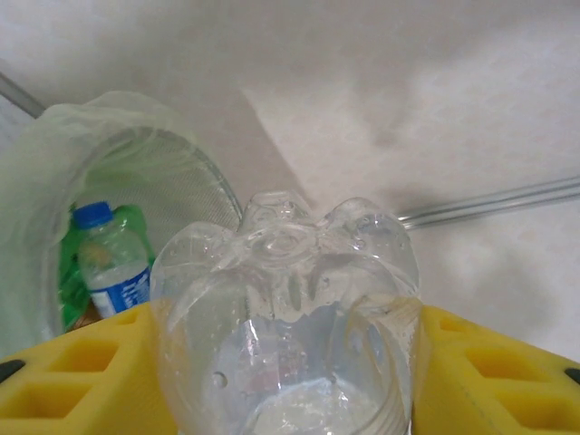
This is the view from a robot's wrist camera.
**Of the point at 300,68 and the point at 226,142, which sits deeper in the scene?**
The point at 226,142.

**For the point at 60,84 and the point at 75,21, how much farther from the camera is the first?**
8.1 centimeters.

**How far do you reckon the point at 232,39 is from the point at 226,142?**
19.7 centimeters.

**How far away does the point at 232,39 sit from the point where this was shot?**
43.6 centimeters.

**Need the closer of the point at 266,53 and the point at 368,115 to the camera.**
The point at 266,53.

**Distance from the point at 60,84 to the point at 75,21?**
11.7 centimeters.

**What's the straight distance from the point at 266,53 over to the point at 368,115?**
18.5 centimeters.

